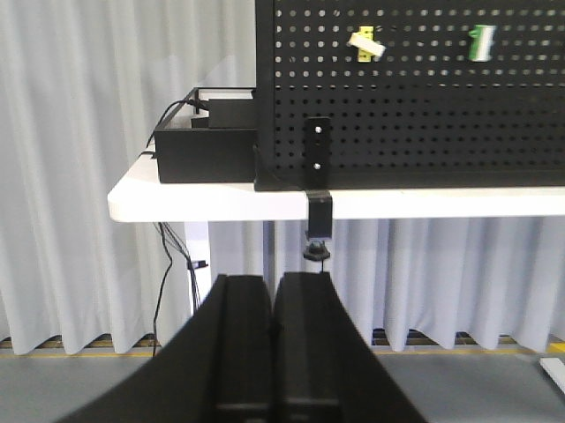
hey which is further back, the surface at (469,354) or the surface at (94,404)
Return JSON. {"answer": "surface at (469,354)"}
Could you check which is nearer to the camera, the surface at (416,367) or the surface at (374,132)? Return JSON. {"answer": "surface at (374,132)"}
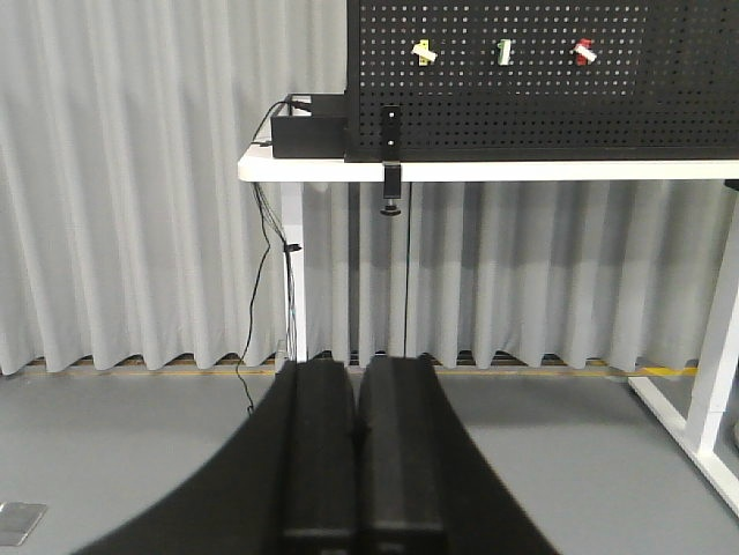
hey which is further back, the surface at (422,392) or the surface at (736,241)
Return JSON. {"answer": "surface at (736,241)"}
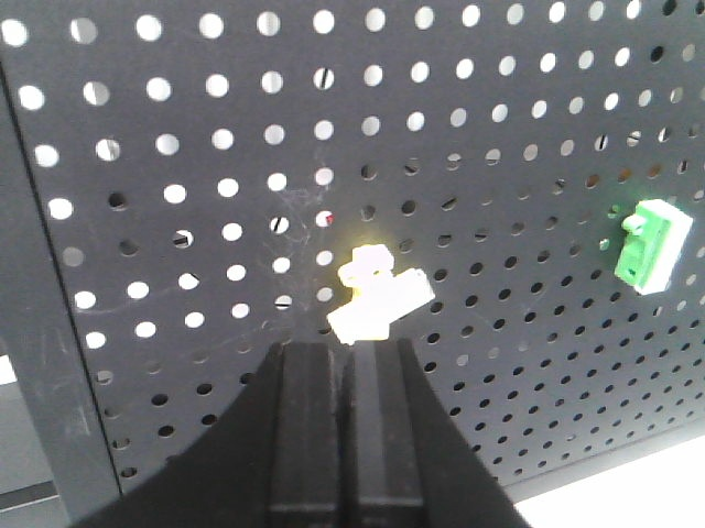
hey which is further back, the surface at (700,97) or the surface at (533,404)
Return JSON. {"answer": "surface at (533,404)"}
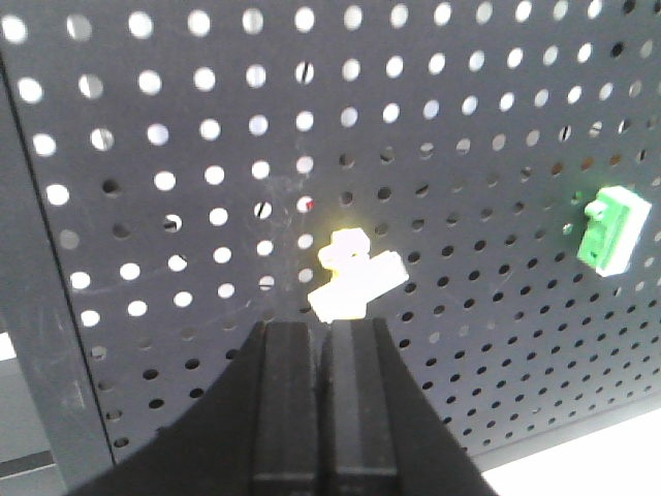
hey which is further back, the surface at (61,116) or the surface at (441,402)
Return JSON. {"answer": "surface at (441,402)"}
